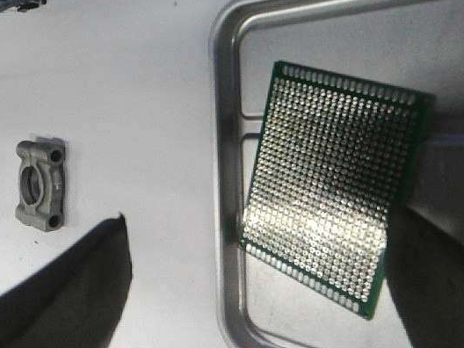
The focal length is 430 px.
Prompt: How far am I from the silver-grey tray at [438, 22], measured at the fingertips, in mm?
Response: Approx. 86 millimetres

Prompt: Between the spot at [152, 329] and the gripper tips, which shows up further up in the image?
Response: The gripper tips

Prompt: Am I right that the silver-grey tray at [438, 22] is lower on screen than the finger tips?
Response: No

